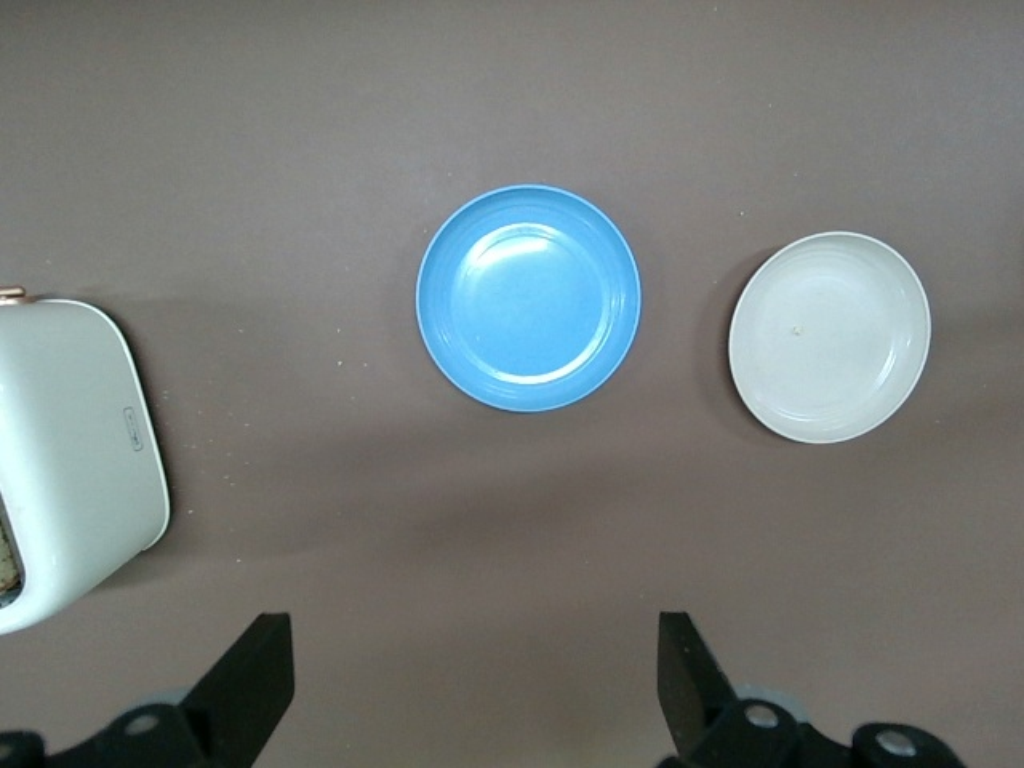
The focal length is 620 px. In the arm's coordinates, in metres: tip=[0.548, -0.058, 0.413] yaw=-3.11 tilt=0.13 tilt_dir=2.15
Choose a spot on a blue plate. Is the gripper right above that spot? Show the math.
Blue plate: pixel (528, 288)
Spot straight below the gripper: (476, 373)
Error right in the picture ≈ 0.049 m
Error up in the picture ≈ 0.074 m
Picture right, in the arm's axes = (cos(yaw), sin(yaw)) = (cos(-3.11), sin(-3.11)) = (-1.000, -0.032)
Picture up, in the arm's axes = (-sin(yaw), cos(yaw)) = (0.032, -1.000)
Move = error right × picture right + error up × picture up = 0.049 × (-1.000, -0.032) + 0.074 × (0.032, -1.000) = (-0.047, -0.076) m
Target = tip + move = (0.548, -0.058) + (-0.047, -0.076) = (0.501, -0.134) m
Distance to move = √((-0.047)² + (-0.076)²) = 0.089 m
Lined up (within 0.02 m)? 0.089 ≥ 0.02, so no
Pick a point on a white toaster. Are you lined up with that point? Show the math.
White toaster: pixel (84, 484)
Spot straight below the gripper: (476, 373)
Error right in the picture ≈ -0.285 m
Error up in the picture ≈ -0.051 m
Picture right, in the arm's axes = (cos(yaw), sin(yaw)) = (cos(-3.11), sin(-3.11)) = (-1.000, -0.032)
Picture up, in the arm's axes = (-sin(yaw), cos(yaw)) = (0.032, -1.000)
Move = error right × picture right + error up × picture up = -0.285 × (-1.000, -0.032) + (-0.051) × (0.032, -1.000) = (0.283, 0.060) m
Target = tip + move = (0.548, -0.058) + (0.283, 0.060) = (0.831, 0.002) m
Distance to move = √(0.283² + 0.060²) = 0.289 m
Lined up (within 0.02 m)? 0.289 ≥ 0.02, so no
